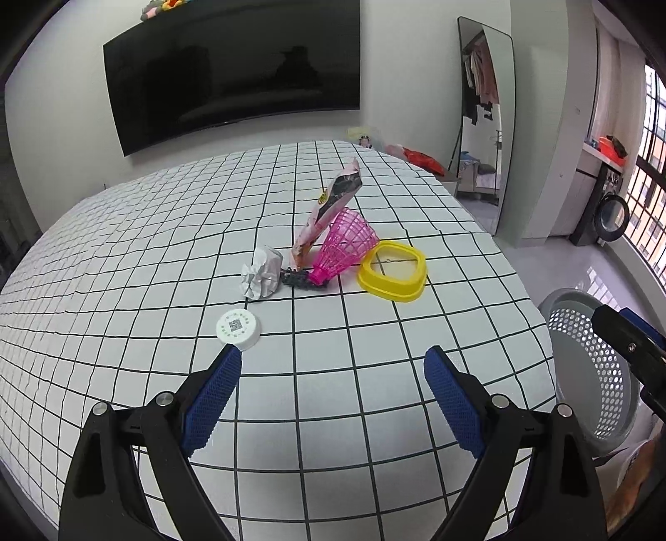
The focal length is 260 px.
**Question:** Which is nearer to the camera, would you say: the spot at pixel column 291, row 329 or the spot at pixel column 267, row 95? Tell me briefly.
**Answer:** Going with the spot at pixel column 291, row 329.

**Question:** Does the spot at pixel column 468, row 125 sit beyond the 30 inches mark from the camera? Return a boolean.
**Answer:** true

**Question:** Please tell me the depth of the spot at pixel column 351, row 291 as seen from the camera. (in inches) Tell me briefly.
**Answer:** About 9.8 inches.

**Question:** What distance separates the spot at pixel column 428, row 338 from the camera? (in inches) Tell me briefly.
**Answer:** Depth: 8.2 inches.

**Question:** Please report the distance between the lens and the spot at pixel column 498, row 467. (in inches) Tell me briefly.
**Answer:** The camera is 1.6 inches from the spot at pixel column 498, row 467.

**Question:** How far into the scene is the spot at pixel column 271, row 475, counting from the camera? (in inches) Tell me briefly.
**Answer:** Around 5.2 inches.

